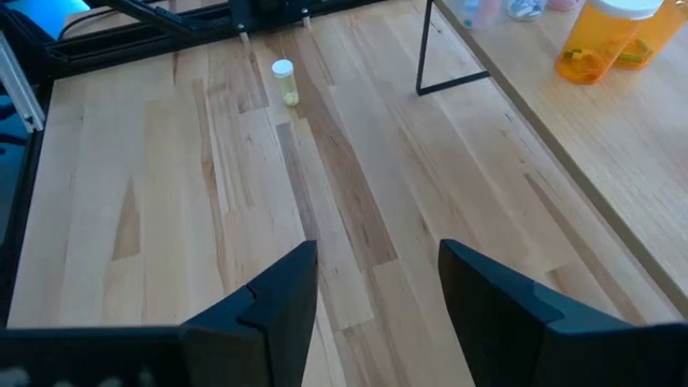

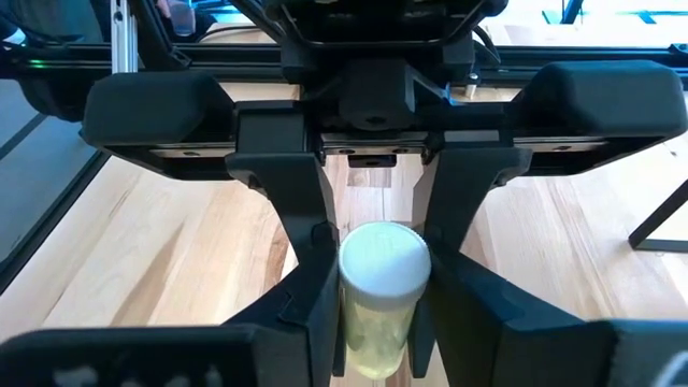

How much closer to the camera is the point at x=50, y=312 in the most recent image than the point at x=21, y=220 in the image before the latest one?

5.6 inches

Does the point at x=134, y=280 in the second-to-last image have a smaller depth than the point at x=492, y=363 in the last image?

no

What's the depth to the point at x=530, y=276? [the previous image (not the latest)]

about 13.9 inches

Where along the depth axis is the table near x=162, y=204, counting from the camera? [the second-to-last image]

about 16.3 inches

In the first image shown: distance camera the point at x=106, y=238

about 15.6 inches

